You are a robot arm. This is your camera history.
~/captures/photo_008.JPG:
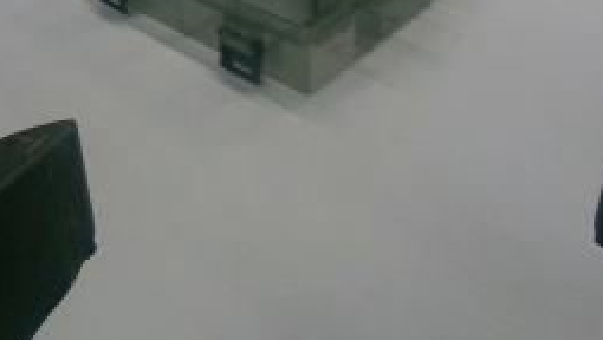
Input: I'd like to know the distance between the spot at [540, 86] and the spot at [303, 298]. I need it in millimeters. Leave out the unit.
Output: 171
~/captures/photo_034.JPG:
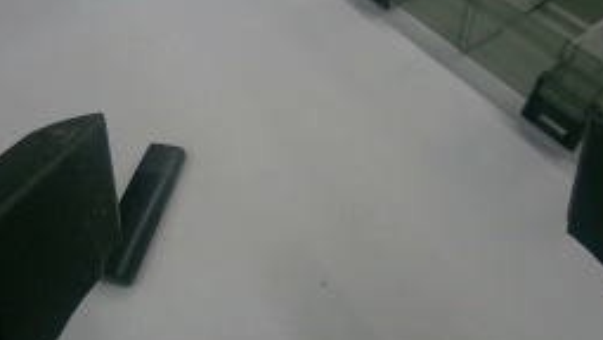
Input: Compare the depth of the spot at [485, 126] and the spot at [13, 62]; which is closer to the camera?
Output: spot at [485, 126]
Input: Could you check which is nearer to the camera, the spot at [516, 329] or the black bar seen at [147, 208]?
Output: spot at [516, 329]
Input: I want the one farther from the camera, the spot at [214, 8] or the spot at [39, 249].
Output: spot at [214, 8]
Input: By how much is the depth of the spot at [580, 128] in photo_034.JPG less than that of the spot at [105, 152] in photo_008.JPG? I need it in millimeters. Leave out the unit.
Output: 38
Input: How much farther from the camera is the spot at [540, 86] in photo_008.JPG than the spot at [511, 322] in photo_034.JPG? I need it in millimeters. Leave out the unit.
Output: 85
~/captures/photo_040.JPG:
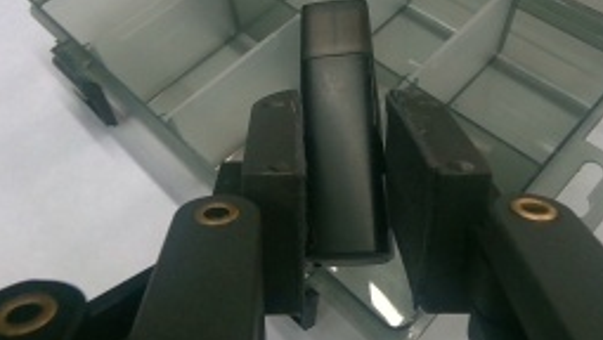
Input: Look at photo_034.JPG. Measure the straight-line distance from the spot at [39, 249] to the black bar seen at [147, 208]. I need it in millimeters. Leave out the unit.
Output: 134
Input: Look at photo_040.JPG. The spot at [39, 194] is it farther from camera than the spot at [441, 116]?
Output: yes
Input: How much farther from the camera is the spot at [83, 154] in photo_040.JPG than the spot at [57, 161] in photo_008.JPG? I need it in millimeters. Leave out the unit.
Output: 133
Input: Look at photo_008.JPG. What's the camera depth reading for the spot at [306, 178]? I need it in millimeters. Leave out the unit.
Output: 224
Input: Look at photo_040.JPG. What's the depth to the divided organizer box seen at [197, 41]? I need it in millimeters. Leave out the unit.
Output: 221
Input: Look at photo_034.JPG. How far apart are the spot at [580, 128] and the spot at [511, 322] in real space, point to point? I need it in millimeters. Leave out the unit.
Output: 82
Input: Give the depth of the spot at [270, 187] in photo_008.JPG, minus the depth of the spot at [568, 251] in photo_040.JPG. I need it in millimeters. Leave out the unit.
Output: 154
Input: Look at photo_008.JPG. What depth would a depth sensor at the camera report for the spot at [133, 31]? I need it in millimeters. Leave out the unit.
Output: 310
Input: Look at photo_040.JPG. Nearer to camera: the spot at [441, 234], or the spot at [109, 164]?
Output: spot at [441, 234]
